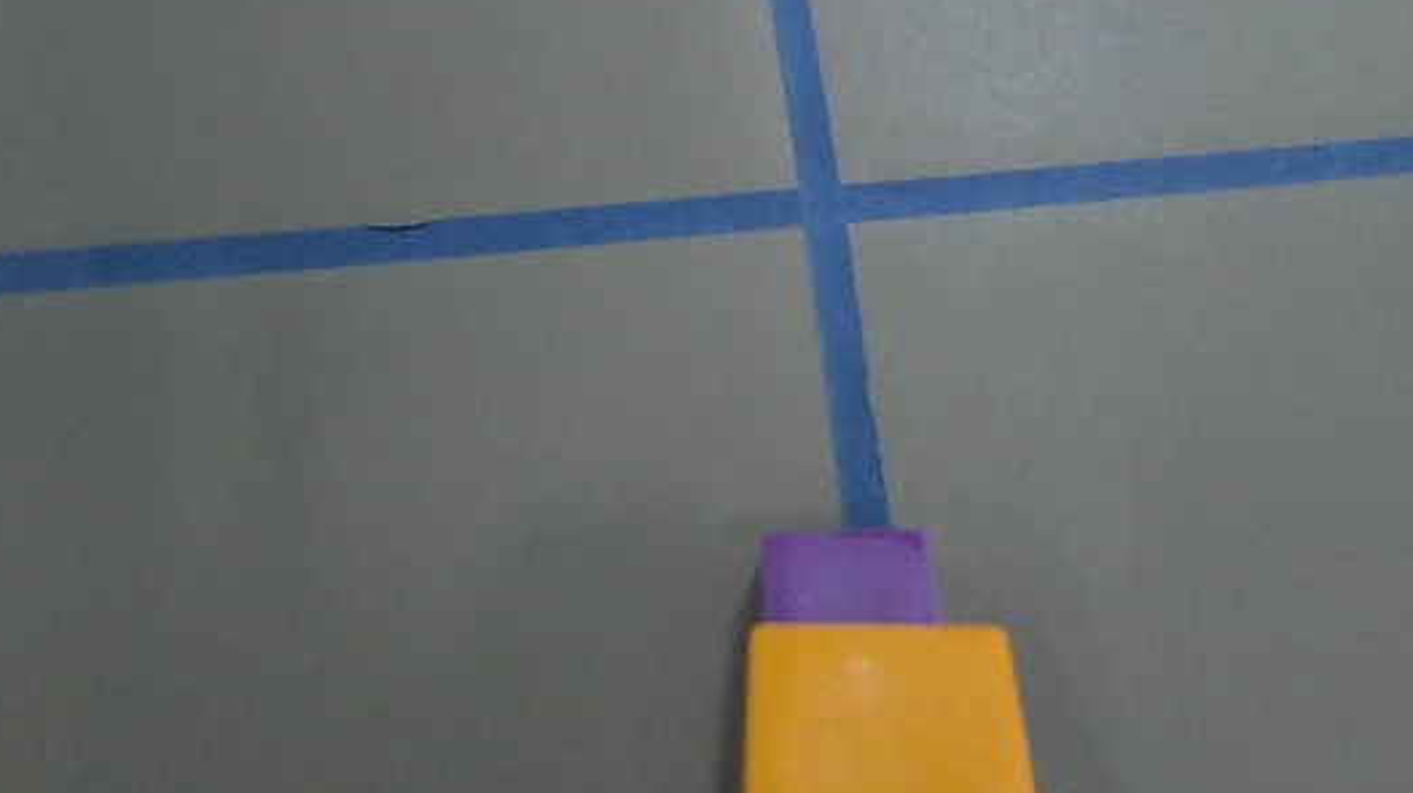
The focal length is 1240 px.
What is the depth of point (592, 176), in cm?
29.0
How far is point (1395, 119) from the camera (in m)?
0.30
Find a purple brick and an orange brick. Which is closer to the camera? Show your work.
Purple brick: pixel (847, 573), depth: about 22.7 cm
Orange brick: pixel (885, 740), depth: about 17.8 cm
Depths: 17.8 < 22.7
Answer: orange brick
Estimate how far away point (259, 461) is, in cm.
25.8
